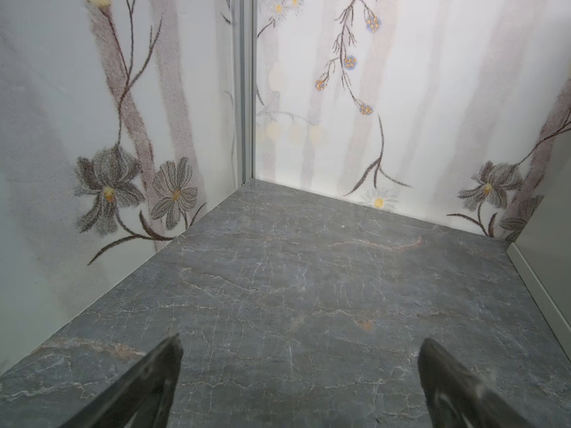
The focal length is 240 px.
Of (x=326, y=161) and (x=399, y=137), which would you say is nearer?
(x=399, y=137)

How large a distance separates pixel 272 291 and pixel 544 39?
525mm

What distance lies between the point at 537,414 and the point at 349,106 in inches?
18.08

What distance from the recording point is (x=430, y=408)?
8.2cm

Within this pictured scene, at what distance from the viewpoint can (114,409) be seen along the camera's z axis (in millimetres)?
68

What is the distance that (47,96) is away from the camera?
0.231 metres

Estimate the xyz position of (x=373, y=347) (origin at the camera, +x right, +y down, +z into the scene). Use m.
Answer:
(0.091, 0.128, 0.242)

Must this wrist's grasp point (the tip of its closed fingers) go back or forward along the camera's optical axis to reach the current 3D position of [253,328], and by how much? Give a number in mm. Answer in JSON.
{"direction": "forward", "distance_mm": 157}

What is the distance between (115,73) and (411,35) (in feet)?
1.436

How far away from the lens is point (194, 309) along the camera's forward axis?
0.266 meters

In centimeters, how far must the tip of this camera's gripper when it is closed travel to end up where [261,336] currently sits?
16.7

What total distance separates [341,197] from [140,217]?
39.2 cm

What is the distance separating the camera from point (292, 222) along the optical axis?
1.375 feet

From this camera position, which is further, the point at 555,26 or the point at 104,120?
the point at 555,26

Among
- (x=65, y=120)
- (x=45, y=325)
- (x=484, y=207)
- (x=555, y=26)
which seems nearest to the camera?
(x=65, y=120)

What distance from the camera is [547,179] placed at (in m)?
0.400

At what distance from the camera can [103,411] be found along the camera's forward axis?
0.220 feet

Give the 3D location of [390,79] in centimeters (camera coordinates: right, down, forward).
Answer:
(19.3, -23.0, 42.1)

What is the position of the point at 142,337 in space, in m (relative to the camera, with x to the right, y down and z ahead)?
(-0.136, 0.111, 0.238)

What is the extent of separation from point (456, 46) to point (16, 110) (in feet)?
1.835

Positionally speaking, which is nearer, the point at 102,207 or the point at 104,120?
the point at 104,120

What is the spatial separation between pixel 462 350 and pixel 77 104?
1.523 feet

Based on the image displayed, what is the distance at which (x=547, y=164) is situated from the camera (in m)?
0.392

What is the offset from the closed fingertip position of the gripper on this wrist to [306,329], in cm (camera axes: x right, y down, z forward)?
(1.9, 6.5, 15.9)

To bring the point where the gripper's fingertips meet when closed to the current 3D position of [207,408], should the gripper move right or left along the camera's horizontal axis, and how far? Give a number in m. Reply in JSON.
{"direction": "left", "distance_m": 0.066}

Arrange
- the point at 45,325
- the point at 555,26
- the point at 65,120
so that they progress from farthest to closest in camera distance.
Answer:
1. the point at 555,26
2. the point at 45,325
3. the point at 65,120

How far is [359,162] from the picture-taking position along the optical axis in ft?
1.647
